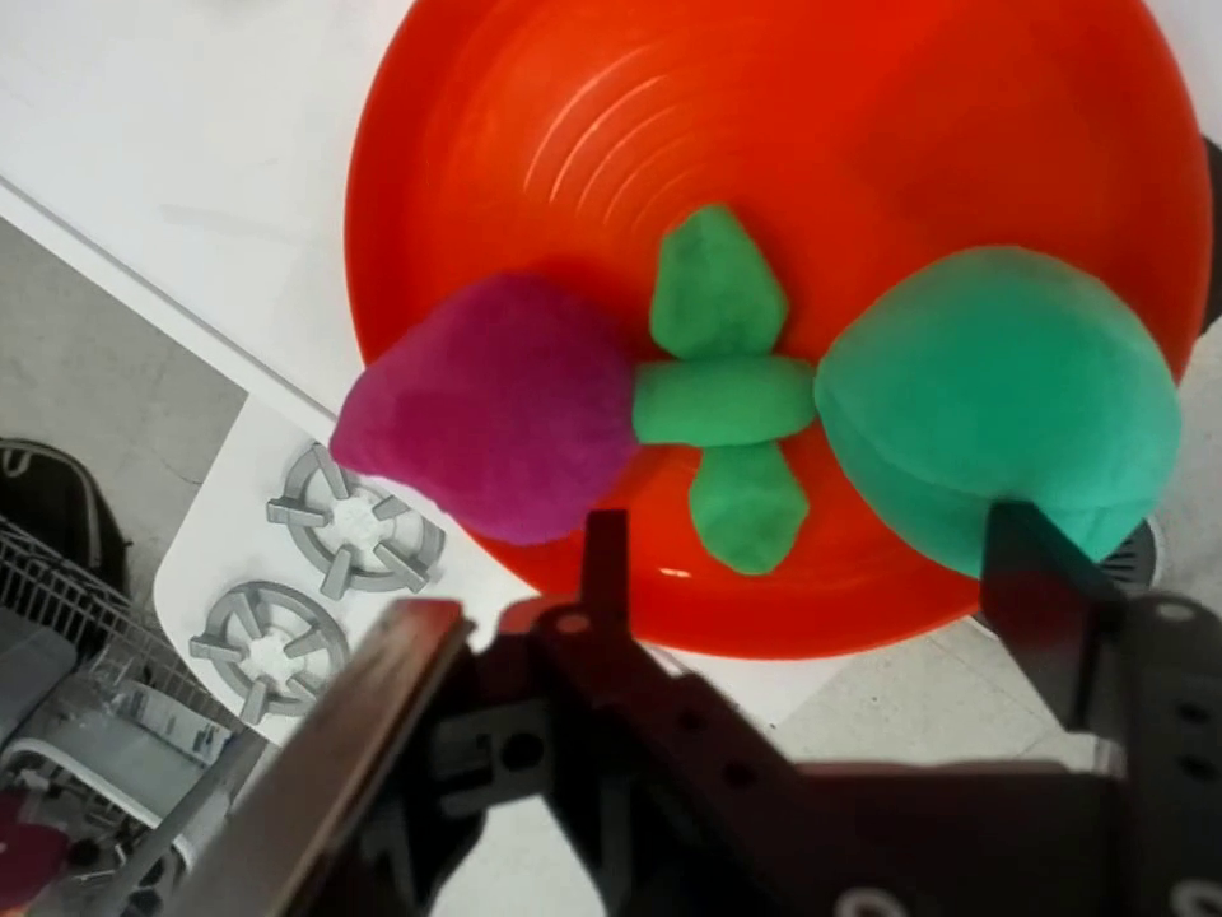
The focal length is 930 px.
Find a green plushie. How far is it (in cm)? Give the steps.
Pixel: (1003, 394)
Opposite edges: (892, 289), (1120, 540)
Apparent size = sqrt((1120 - 892)^2 + (540 - 289)^2) = 339 px
Actual size ≈ 6.2 cm
Depth = focal length * actual size / apparent size = 930 * 6.2 / 339 = 17.0 cm
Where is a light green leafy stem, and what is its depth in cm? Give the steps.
Pixel: (723, 400)
Opposite edges: (714, 557), (737, 220)
Apparent size = sqrt((737 - 714)^2 + (557 - 220)^2) = 338 px
Actual size ≈ 7.8 cm
Depth = focal length * actual size / apparent size = 930 * 7.8 / 338 = 21.5 cm
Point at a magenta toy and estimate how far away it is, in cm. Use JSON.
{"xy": [507, 408], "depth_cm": 19.6}
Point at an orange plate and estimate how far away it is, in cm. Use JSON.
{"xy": [856, 127], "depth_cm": 19.9}
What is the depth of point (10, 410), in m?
1.318
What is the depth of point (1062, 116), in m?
0.189
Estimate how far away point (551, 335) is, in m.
0.200
